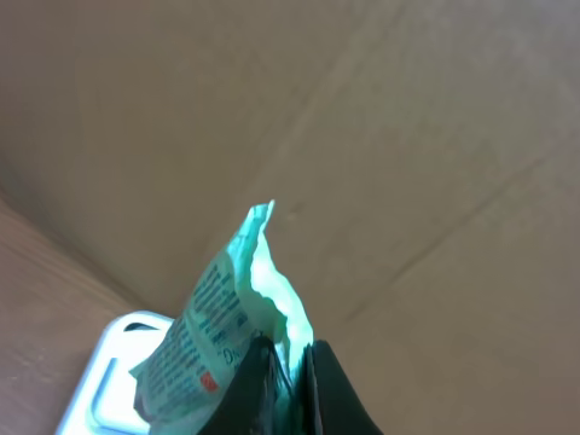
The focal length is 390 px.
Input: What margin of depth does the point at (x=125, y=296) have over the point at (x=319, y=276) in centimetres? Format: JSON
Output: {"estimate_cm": 9.4}
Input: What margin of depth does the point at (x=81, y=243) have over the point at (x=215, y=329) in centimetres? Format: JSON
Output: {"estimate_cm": 35.3}
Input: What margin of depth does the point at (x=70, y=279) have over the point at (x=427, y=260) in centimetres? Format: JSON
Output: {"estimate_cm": 12.1}
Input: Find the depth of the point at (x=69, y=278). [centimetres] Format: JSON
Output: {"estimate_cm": 42.7}
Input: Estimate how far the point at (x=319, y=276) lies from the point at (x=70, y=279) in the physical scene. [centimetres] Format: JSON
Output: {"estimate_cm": 27.3}
